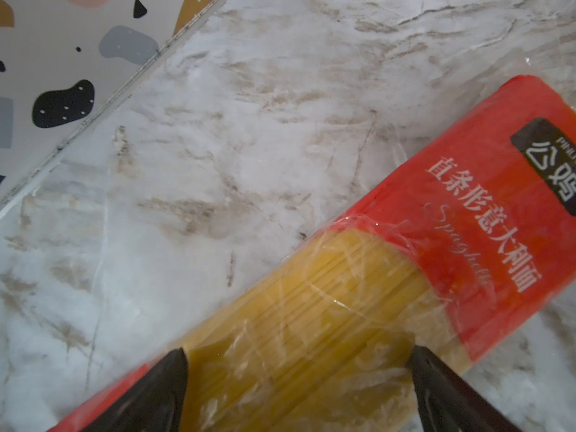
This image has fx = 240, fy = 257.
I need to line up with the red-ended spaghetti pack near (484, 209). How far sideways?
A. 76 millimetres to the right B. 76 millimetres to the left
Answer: A
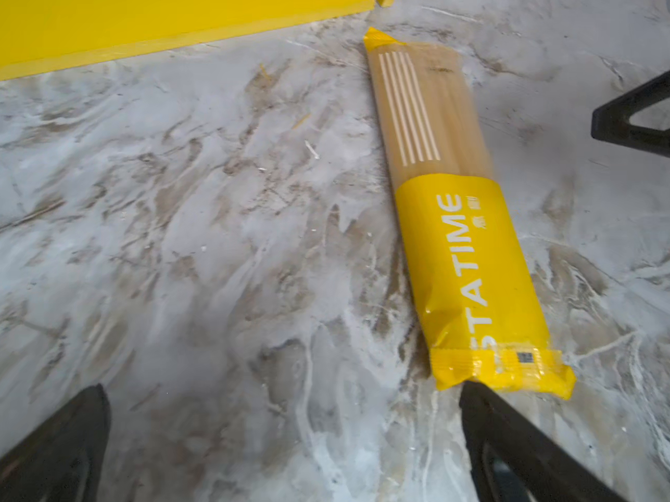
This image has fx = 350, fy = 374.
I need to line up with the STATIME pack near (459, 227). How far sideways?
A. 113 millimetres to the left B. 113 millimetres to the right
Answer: B
